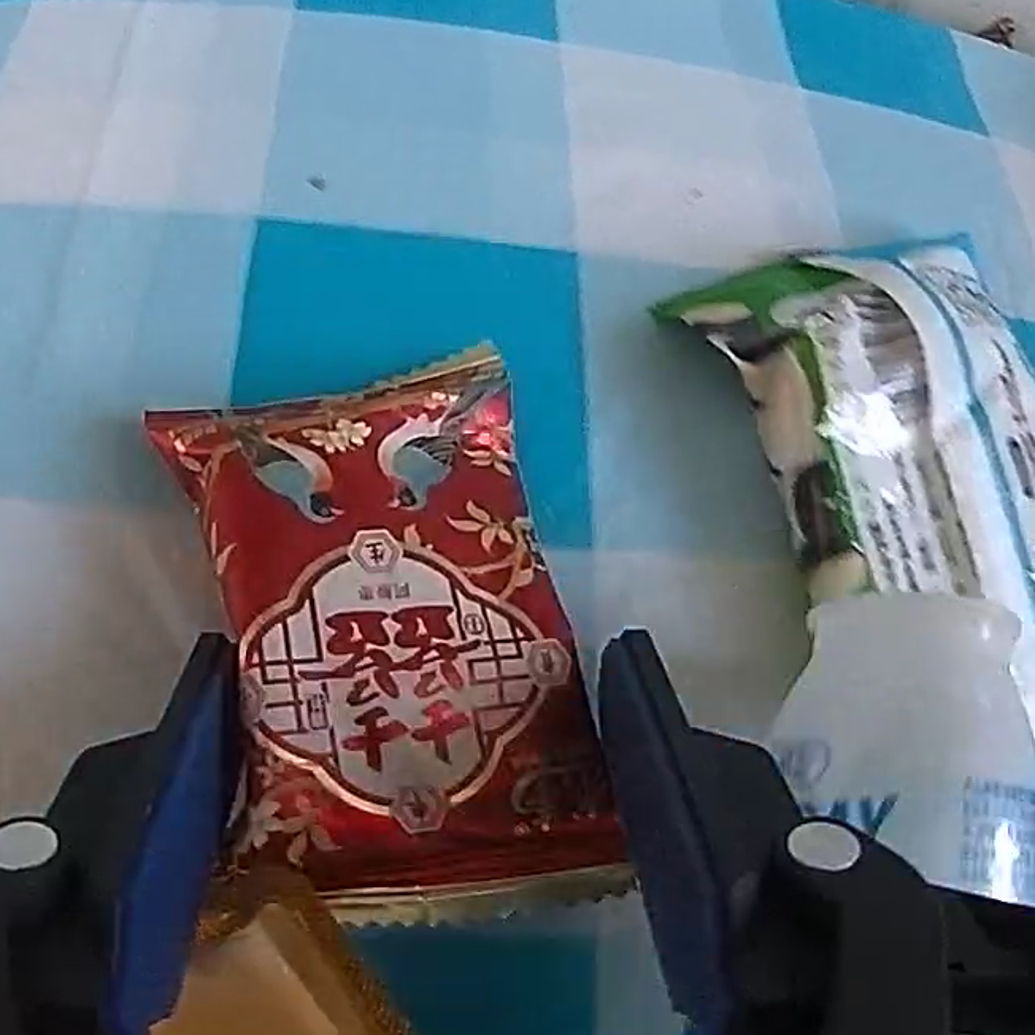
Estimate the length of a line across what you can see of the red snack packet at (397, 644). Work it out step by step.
Physical size ~ 3.9 cm
Edge pixels: (239, 677), (564, 611)
Size in pixels = sqrt((564 - 239)**2 + (677 - 611)**2) = 332 px
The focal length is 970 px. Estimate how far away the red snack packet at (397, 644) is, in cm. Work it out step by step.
Depth = focal length * physical size / size in pixels = 970 * 3.9 / 332 = 11.4 cm
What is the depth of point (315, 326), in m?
0.155
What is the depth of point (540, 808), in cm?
9.9
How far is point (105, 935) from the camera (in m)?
0.067
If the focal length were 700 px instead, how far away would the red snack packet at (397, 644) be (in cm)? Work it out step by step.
Depth = focal length * physical size / size in pixels = 700 * 3.9 / 332 = 8.2 cm
